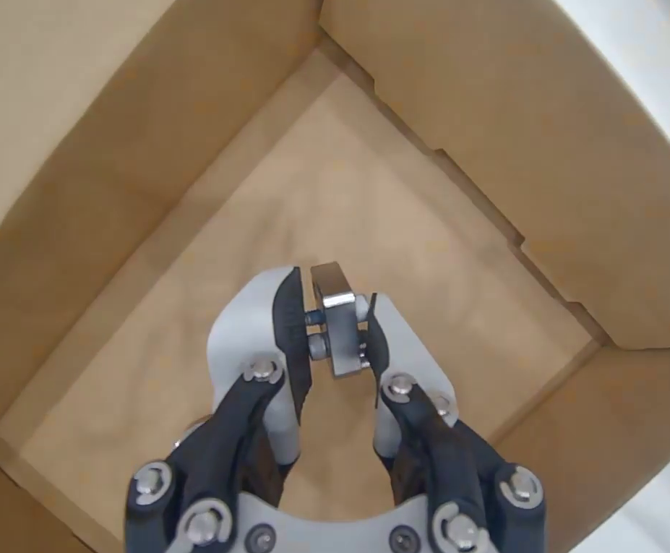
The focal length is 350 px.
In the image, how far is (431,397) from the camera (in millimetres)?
90

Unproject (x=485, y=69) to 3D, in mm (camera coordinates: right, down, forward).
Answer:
(56, -77, 133)

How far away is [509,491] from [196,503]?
0.205 feet

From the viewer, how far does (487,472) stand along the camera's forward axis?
74 mm

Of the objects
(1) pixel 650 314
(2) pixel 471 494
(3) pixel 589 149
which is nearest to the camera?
(2) pixel 471 494

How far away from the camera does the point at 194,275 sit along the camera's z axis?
16.9 centimetres

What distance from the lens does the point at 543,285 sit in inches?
6.87

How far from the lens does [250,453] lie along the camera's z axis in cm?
7.6

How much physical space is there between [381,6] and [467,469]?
16.1 centimetres

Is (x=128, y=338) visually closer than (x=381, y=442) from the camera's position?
No

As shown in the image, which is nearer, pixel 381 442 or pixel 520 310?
pixel 381 442

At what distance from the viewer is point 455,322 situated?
17.4 cm

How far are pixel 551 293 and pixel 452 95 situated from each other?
0.107 meters

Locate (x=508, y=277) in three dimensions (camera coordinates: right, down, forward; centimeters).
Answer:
(8.5, 0.1, 17.3)

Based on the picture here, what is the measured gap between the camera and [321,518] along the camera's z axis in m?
0.179

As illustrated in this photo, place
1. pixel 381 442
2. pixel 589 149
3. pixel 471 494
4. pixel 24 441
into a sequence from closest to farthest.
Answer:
pixel 471 494, pixel 381 442, pixel 589 149, pixel 24 441

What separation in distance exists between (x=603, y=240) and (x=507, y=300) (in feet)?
0.156

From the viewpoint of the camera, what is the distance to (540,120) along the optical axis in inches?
5.17

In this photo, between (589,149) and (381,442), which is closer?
(381,442)

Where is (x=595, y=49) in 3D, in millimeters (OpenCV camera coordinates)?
(76, -66, 101)

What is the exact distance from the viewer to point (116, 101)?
102 mm

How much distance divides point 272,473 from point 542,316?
0.499 feet

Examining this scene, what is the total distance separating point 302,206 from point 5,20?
126 mm
